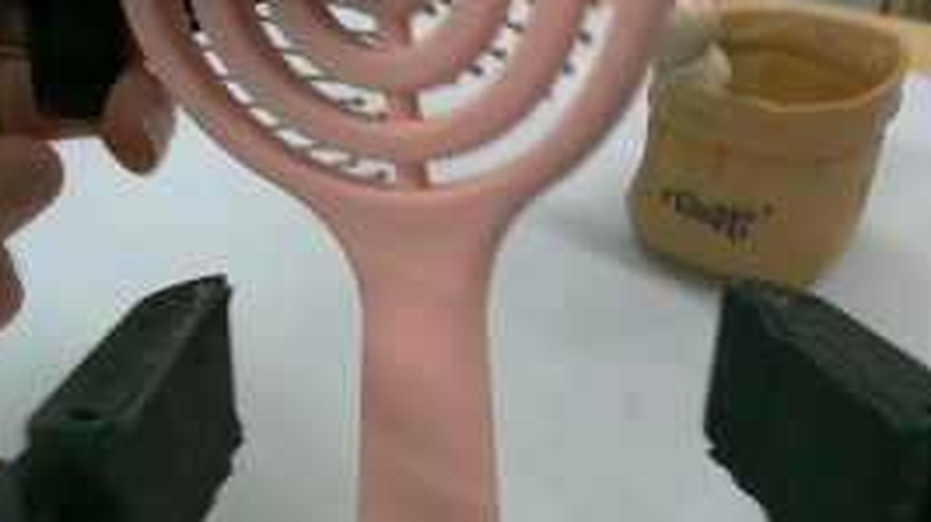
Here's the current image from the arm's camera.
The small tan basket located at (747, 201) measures 7.3 cm across.
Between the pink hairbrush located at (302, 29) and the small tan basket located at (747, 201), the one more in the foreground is the pink hairbrush.
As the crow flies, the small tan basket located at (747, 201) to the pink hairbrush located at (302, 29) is 19.5 cm.
